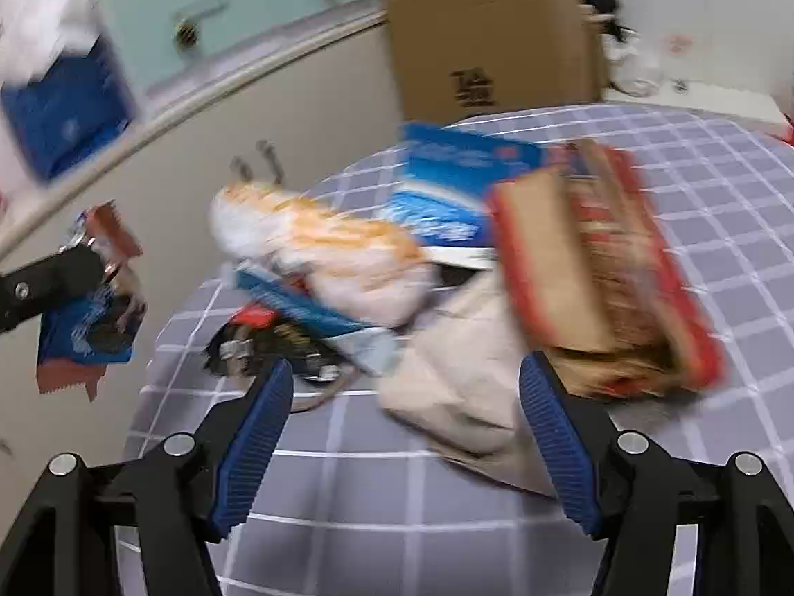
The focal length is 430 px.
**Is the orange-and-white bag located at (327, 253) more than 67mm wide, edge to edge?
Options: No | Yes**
No

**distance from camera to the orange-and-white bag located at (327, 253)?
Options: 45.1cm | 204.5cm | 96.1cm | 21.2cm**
21.2cm

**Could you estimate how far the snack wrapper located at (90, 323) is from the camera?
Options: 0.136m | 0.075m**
0.136m

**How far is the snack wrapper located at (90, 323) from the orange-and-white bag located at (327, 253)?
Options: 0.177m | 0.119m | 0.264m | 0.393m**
0.119m

